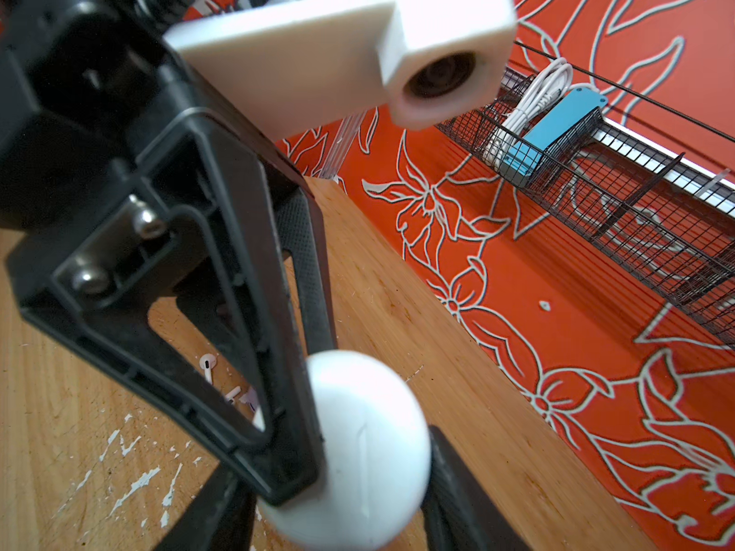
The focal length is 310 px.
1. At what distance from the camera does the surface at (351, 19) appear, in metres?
0.074 m
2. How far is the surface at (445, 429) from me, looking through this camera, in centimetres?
44.5 cm
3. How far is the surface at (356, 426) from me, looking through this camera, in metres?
0.079 m
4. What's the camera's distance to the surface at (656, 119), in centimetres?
48.5 cm
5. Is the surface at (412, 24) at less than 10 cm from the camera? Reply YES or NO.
YES
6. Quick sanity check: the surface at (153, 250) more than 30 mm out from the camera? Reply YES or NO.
YES
